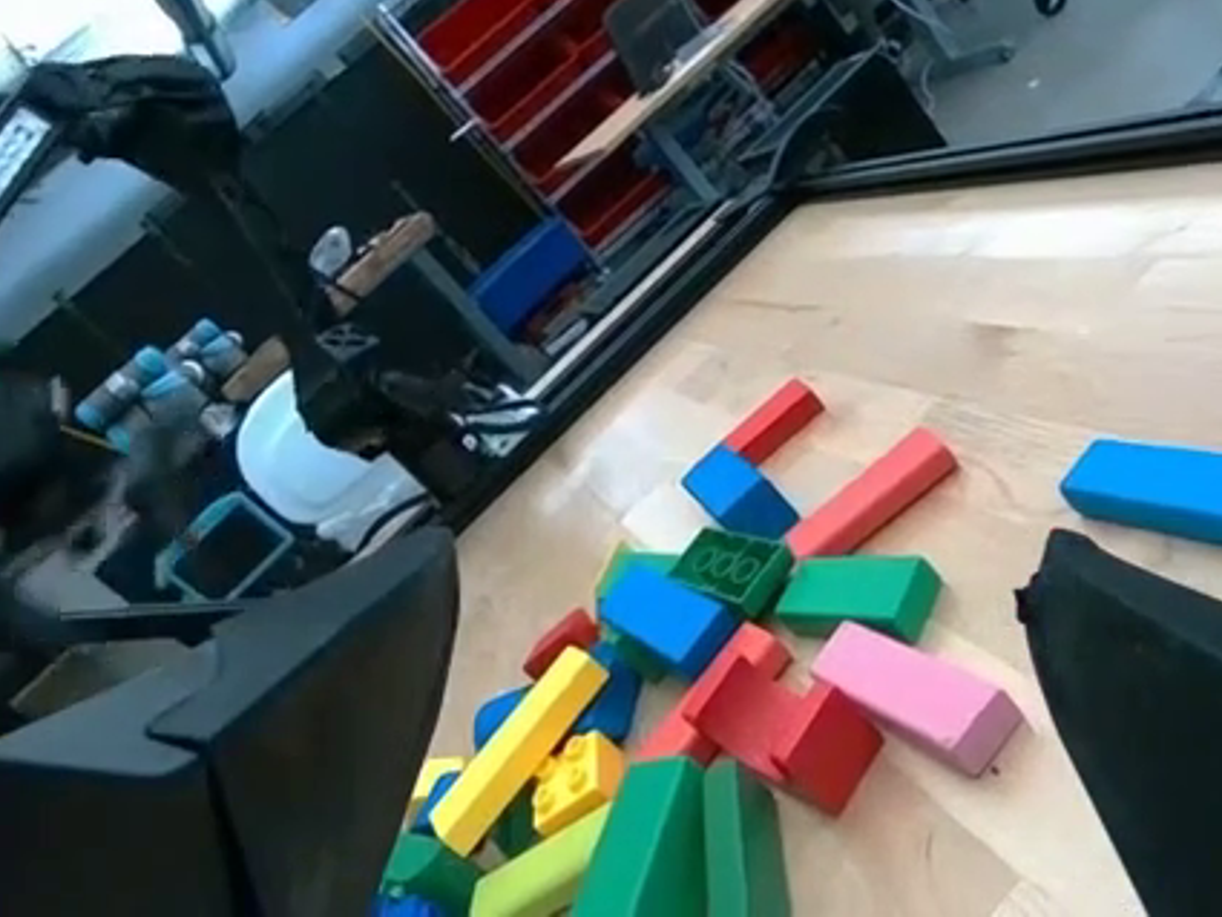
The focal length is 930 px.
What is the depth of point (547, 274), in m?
3.665
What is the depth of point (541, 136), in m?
4.314
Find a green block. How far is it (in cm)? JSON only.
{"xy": [878, 590], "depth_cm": 33.2}
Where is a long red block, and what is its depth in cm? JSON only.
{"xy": [918, 461], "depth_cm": 38.0}
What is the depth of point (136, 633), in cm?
67.9
